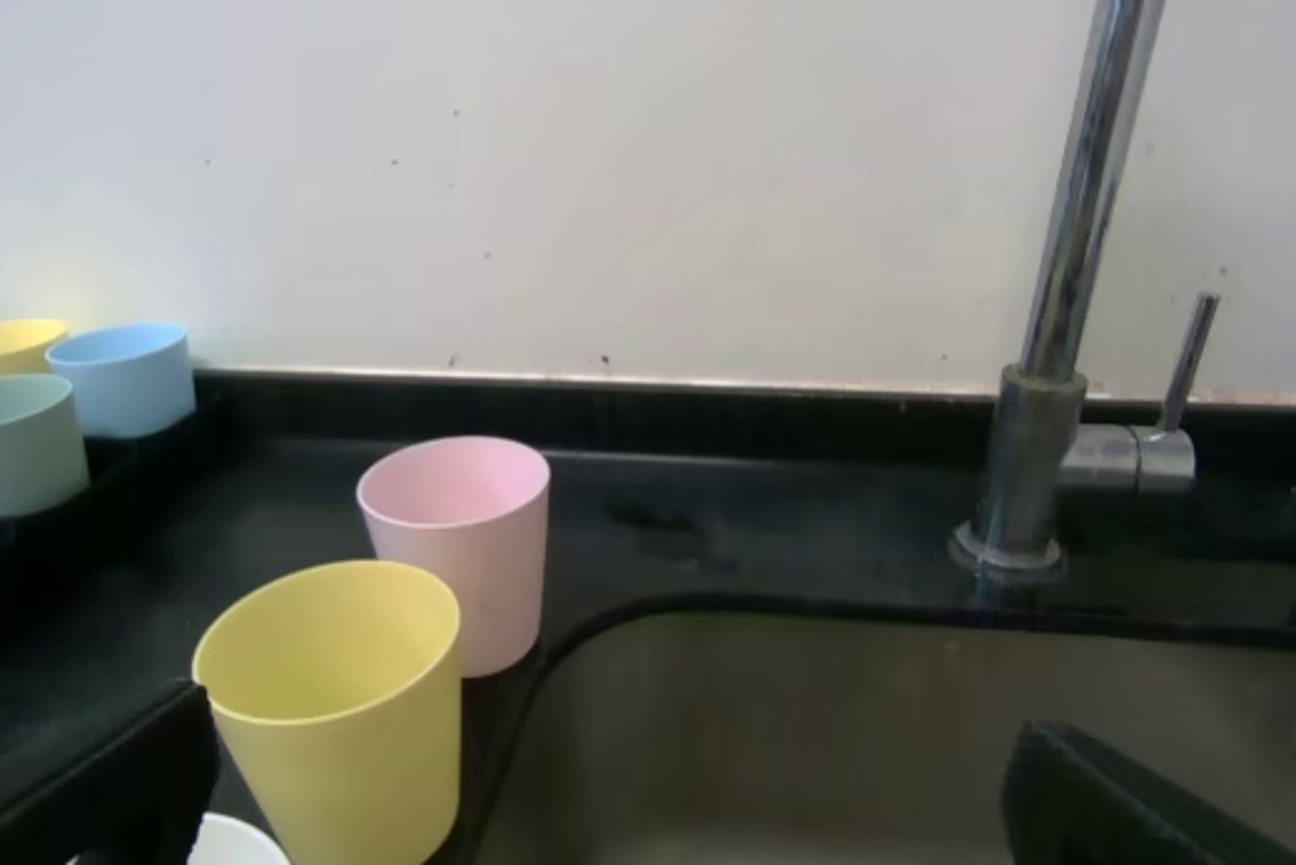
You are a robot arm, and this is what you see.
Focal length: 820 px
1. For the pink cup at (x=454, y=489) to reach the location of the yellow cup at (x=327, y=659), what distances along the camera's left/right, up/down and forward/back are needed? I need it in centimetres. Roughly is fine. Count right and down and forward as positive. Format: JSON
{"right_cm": -3, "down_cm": 5, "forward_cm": -8}
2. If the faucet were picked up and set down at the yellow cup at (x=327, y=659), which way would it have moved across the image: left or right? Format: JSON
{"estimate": "left"}
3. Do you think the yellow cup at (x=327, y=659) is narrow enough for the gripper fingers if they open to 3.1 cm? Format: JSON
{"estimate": false}
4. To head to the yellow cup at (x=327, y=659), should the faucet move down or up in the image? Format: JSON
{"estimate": "down"}
